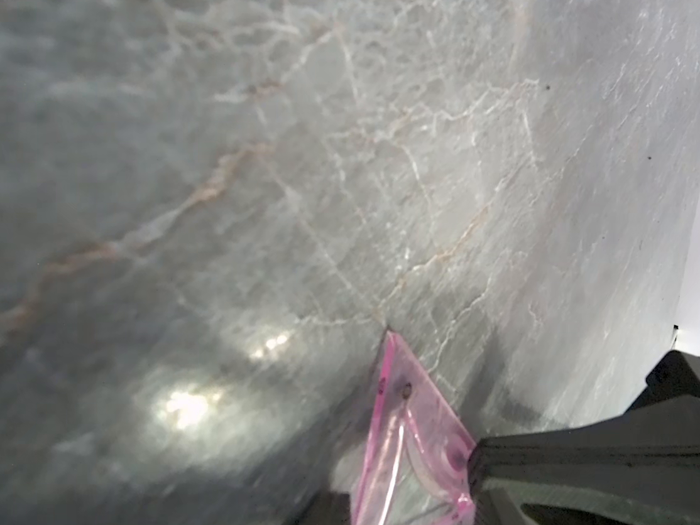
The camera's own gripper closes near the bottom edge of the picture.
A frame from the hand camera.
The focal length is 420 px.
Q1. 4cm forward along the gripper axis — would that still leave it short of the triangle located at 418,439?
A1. No.

